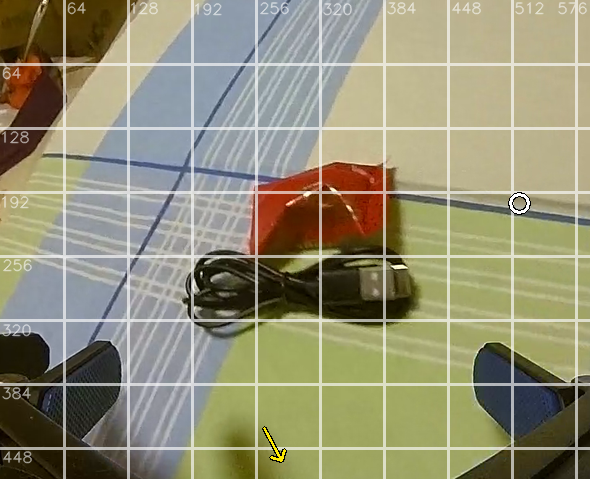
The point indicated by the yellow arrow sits 0.195 metres from the camera.
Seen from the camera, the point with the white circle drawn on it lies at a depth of 0.225 metres.
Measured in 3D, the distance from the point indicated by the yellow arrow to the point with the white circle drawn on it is 0.147 metres.
